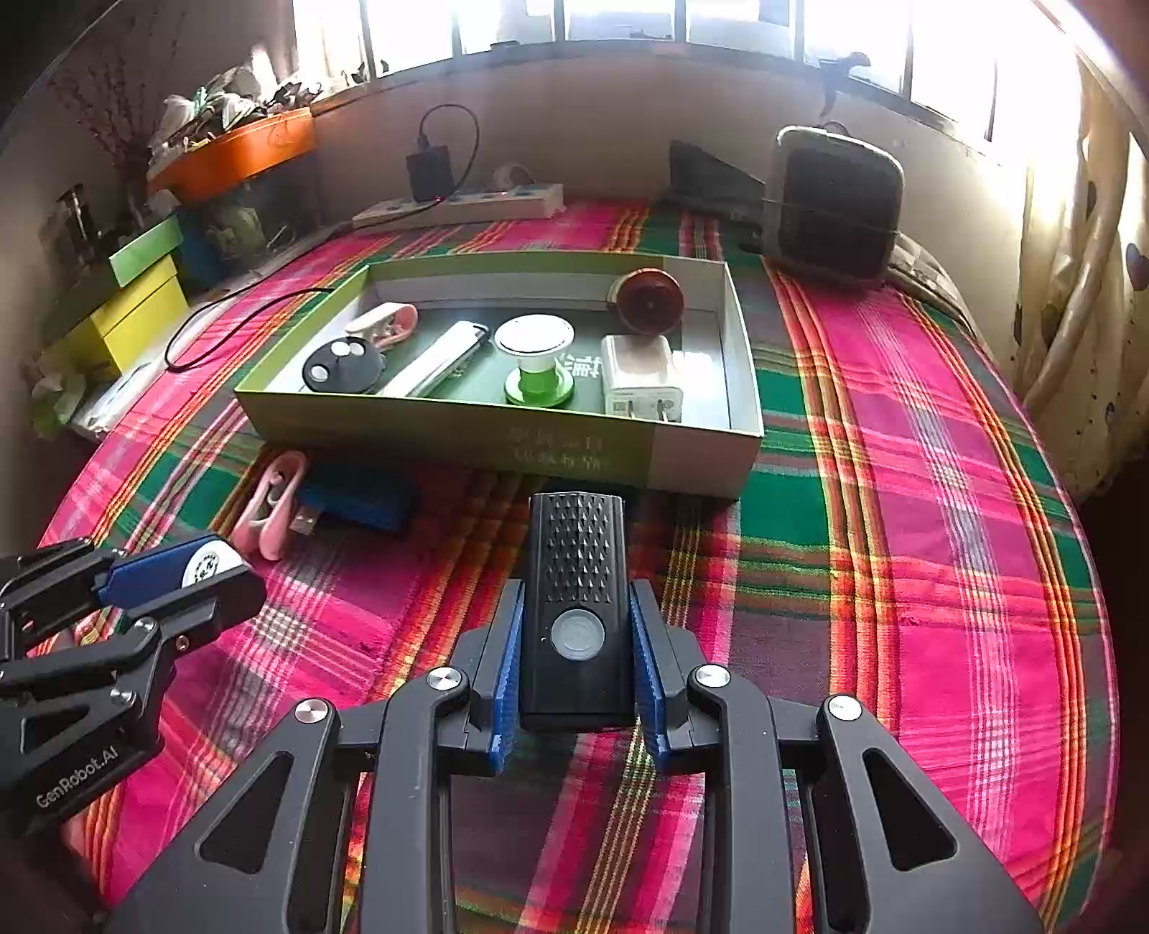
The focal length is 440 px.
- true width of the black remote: 26 millimeters
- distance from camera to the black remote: 104 millimeters
